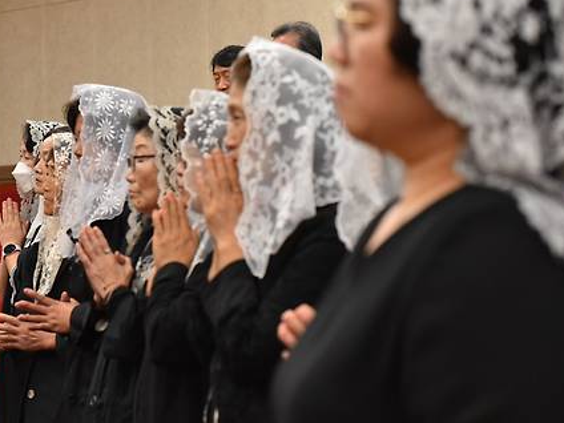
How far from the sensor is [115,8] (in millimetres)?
16801

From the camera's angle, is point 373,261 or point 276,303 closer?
point 373,261

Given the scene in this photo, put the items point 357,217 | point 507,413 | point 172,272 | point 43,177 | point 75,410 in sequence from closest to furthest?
point 507,413 < point 357,217 < point 172,272 < point 75,410 < point 43,177

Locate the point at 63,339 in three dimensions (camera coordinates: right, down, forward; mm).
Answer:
(-665, 390, 6699)

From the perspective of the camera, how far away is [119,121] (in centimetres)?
663

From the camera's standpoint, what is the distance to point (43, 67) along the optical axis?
691 inches

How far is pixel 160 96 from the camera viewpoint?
635 inches

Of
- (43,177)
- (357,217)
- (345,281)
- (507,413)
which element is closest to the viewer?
(507,413)

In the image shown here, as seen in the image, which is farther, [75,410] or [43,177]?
[43,177]

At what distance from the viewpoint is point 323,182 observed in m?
4.14

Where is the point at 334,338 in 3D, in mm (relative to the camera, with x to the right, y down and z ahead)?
(47, 114, 1975)

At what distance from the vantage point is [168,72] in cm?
1615

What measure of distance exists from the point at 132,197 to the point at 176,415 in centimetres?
122

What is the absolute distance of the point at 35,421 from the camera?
6.94 metres

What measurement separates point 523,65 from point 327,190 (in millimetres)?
2190

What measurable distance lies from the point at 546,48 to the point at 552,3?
4 centimetres

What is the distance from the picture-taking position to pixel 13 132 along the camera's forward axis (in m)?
17.9

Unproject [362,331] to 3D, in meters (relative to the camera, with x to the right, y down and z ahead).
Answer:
(0.07, 0.11, 1.93)

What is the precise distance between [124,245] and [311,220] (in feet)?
7.87

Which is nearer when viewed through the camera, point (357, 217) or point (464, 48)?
point (464, 48)

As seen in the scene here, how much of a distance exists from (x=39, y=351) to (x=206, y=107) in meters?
2.23

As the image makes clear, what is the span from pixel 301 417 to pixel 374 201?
4.15 ft

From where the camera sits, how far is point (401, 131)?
203 cm
